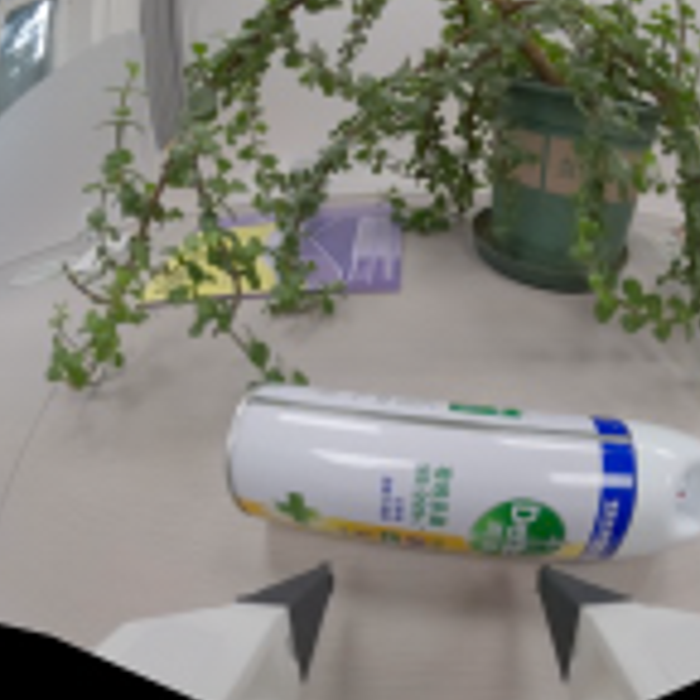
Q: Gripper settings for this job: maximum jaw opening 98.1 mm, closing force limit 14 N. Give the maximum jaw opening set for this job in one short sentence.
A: The maximum jaw opening is set to 98.1 mm.
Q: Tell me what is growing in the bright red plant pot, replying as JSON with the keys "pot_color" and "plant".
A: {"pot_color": "dark green, not red", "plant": "a trailing plant with small green leaves"}
Q: The surface at x=591, y=630 is how far from the camera?
A: approximately 7.2 cm
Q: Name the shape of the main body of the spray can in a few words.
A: A long cylinder.
Q: Please give distance of the trailing potted plant located at x=538, y=152 from the surface at x=547, y=171.
A: approximately 1.6 cm
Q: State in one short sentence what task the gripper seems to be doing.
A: The gripper seems to be reaching for a spray can lying on its side.
